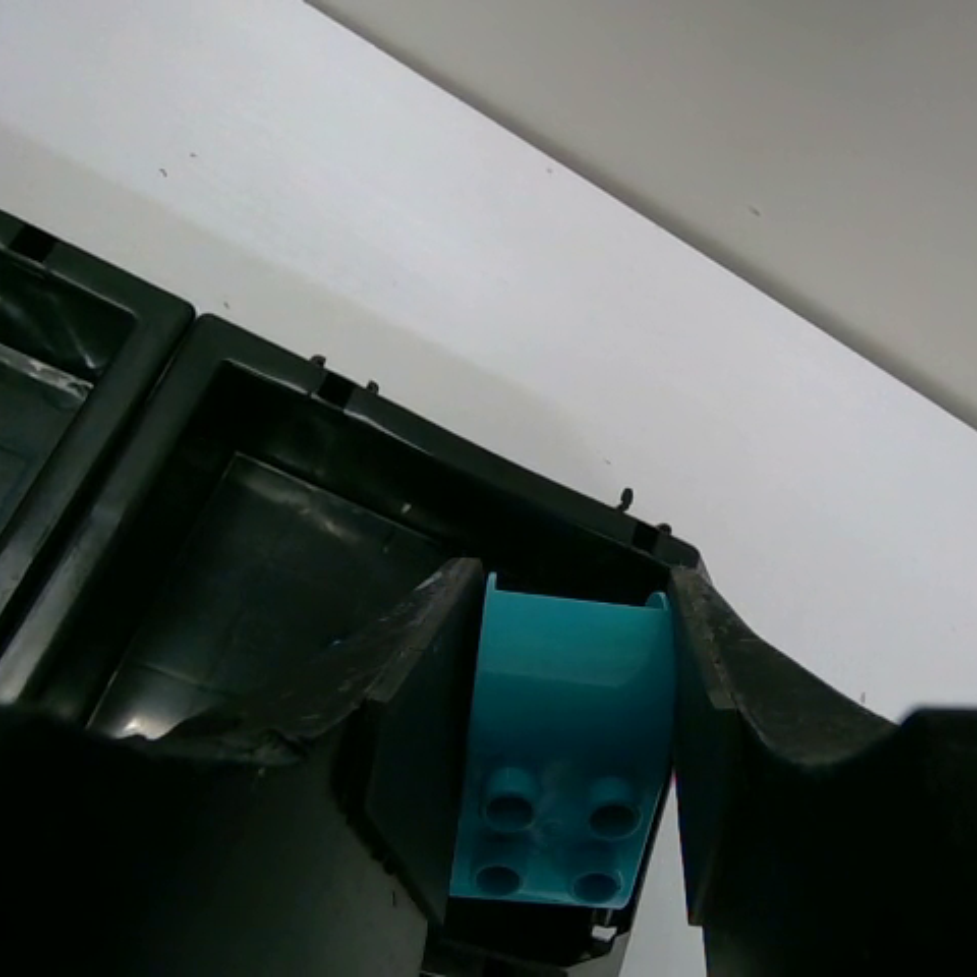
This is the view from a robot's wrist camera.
Input: How far is the small teal-blue lego from me, looking through this camera?
Output: 0.120 m
